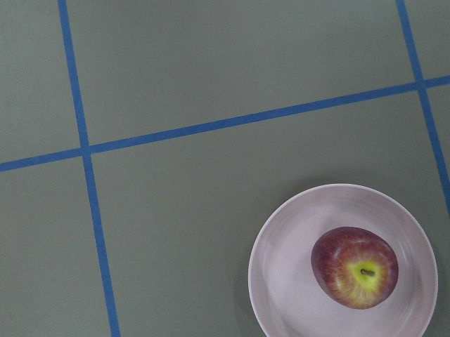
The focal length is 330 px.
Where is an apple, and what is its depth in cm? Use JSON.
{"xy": [354, 262], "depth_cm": 29.9}
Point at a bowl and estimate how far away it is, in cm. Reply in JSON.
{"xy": [291, 305], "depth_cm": 36.3}
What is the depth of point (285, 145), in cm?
38.3
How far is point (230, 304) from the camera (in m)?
0.37
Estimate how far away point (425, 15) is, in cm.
39.2
